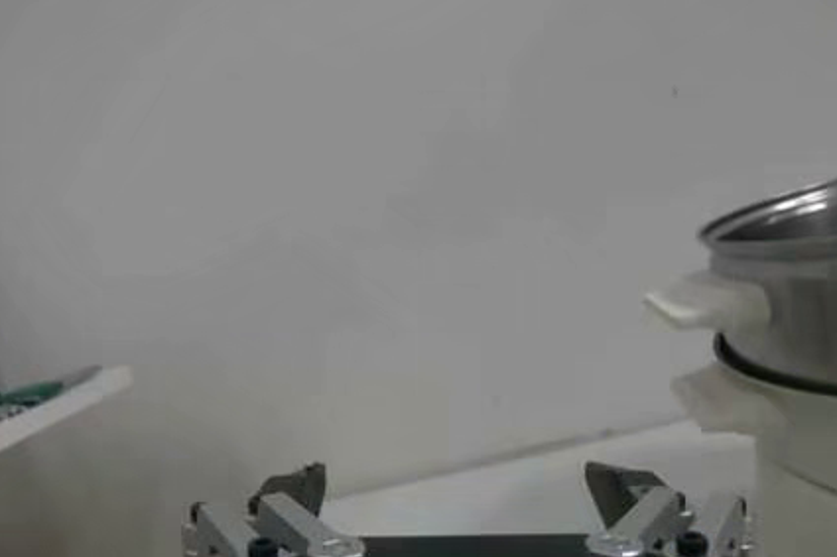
From one end to the other, the cream handle at pixel (713, 302) is roughly 66mm.
